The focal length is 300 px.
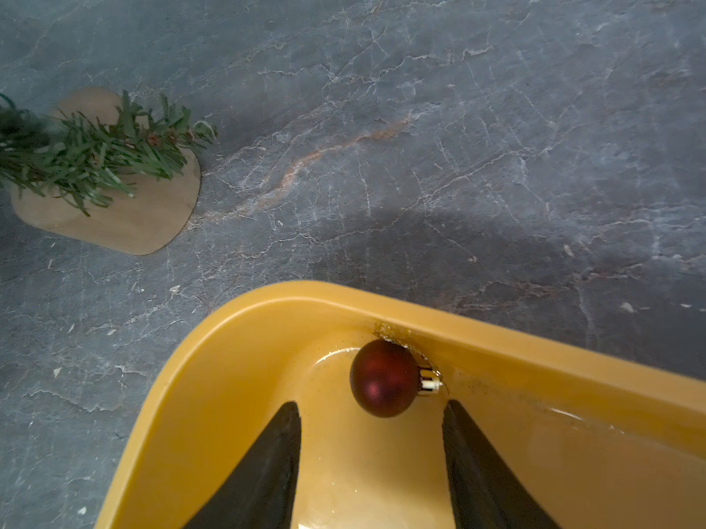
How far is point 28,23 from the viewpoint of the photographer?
323 millimetres

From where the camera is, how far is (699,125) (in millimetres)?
120

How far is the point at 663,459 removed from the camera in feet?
0.324

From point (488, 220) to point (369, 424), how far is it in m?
0.105

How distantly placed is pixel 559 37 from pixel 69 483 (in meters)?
0.351

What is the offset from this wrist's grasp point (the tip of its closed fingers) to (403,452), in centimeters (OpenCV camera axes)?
(1.0, 2.6, 3.2)

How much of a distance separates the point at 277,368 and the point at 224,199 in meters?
0.110

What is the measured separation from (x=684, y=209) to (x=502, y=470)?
5.30 inches

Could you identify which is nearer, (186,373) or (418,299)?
(186,373)

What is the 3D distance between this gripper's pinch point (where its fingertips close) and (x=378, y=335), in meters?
0.038

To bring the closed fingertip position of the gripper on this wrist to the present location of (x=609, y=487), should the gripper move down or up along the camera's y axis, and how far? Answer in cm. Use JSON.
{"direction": "down", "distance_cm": 2.7}

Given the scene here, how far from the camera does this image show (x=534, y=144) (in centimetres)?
14.1

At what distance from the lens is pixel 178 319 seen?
18.1 cm

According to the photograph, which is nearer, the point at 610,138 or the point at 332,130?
the point at 610,138

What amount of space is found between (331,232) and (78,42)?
0.319m

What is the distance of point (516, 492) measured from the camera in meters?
0.062

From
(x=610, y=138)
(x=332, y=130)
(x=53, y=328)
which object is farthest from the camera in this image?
(x=53, y=328)

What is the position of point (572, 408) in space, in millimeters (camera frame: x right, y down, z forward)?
(84, 52, 109)

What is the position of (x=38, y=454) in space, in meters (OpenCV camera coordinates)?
(-0.182, 0.103, 0.188)

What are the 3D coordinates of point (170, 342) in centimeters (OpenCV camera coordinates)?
(-10.4, 4.2, 17.9)

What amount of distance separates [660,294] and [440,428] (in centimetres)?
10.4

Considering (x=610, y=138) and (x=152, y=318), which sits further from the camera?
(x=152, y=318)

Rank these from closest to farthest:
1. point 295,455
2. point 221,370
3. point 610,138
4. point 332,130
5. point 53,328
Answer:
point 295,455 < point 221,370 < point 610,138 < point 332,130 < point 53,328

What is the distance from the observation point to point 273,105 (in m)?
0.198

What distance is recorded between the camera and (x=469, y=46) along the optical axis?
0.164 meters

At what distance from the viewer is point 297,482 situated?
3.08 inches

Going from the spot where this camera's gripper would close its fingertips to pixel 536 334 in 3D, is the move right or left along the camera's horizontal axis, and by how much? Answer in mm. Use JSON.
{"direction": "right", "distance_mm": 68}
